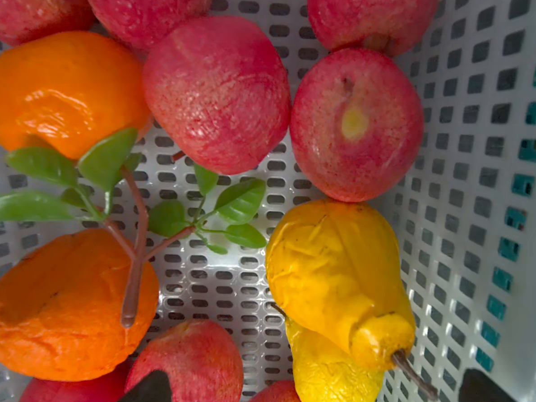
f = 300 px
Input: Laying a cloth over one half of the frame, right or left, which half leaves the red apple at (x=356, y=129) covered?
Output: right
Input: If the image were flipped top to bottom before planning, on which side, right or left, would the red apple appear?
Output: right
